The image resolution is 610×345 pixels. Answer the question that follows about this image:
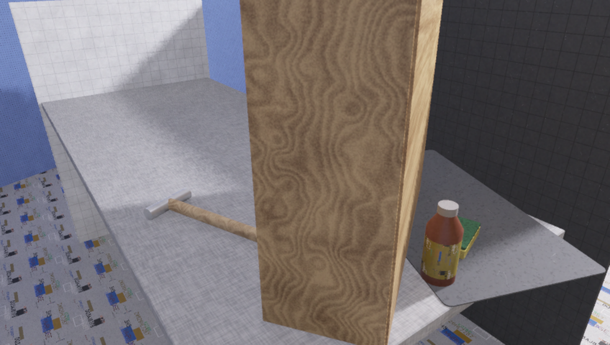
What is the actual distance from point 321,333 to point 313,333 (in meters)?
0.01

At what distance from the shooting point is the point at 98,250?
191.5 centimetres

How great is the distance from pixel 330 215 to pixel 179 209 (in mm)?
477

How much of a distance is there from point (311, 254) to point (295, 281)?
53mm

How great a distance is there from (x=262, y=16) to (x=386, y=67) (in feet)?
0.45

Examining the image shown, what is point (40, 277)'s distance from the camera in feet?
5.75

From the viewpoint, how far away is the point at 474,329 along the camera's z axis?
146.9cm

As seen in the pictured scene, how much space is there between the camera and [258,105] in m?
0.47

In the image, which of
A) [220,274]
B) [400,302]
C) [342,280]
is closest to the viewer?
[342,280]

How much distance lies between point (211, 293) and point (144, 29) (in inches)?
59.21

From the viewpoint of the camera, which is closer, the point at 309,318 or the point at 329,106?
the point at 329,106

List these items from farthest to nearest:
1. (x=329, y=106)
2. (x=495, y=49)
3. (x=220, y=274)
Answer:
(x=495, y=49), (x=220, y=274), (x=329, y=106)

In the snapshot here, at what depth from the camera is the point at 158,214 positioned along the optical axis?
874mm

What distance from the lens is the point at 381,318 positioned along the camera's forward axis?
0.54 metres

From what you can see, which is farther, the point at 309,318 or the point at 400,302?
the point at 400,302

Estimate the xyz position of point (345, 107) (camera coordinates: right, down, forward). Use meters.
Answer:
(0.042, -0.068, 0.436)

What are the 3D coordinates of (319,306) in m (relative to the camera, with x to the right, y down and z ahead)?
(0.019, 0.180, 0.565)

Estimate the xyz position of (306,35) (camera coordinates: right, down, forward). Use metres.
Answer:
(0.001, -0.136, 0.418)

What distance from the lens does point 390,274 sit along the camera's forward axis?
1.656 ft

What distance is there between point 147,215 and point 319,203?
508 millimetres

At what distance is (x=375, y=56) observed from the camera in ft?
1.33

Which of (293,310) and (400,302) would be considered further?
(400,302)

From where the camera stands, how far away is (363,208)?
47.9cm
